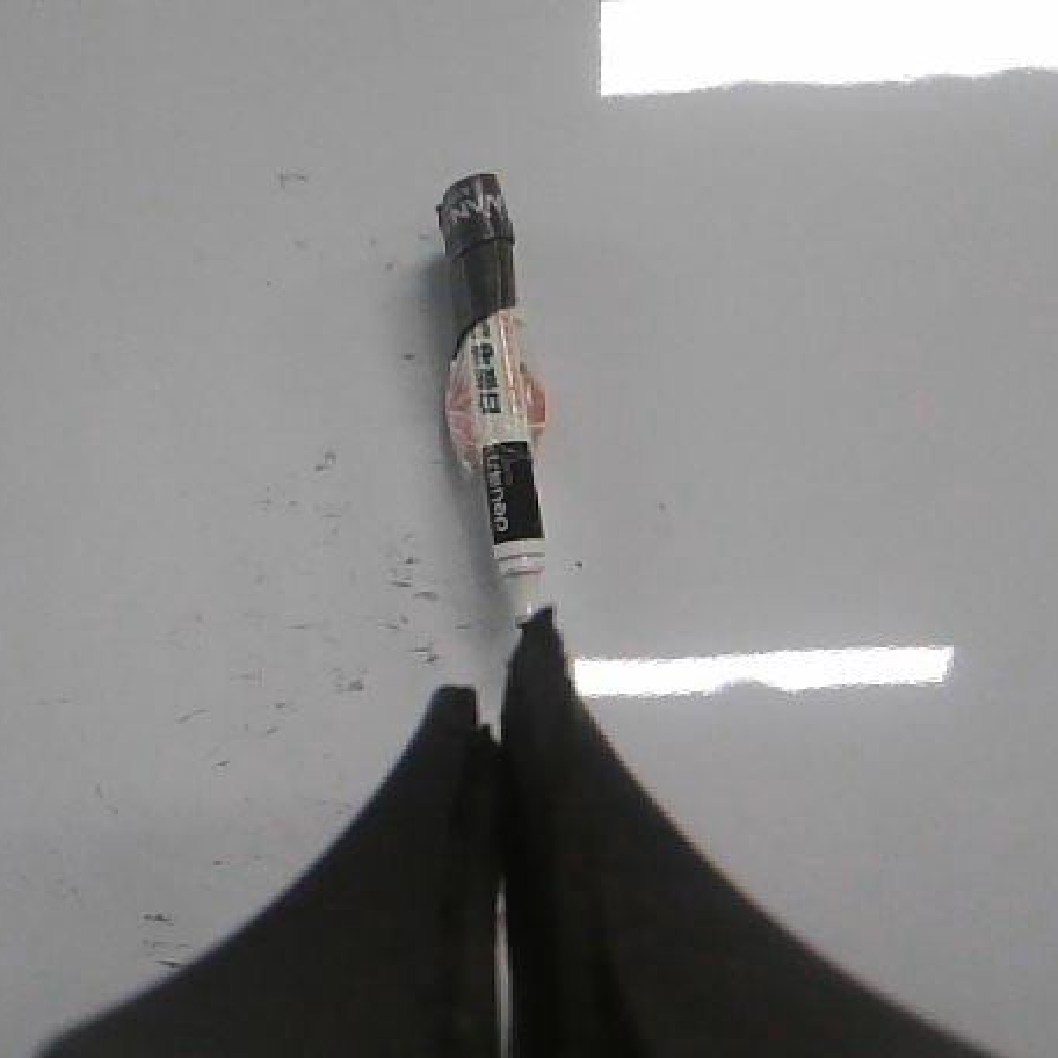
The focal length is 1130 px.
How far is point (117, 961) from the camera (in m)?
0.315
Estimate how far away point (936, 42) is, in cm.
37.1
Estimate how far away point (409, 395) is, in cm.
34.7
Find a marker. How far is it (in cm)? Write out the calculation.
Pixel: (495, 397)
Edges: (485, 174), (503, 582)
Size in pixels = √((503 − 485)² + (582 − 174)²) = 408 px
Real size ≈ 11.8 cm
Distance from the camera = focal length × real size ÷ size in pixels = 1130 × 11.8 ÷ 408 = 32.7 cm
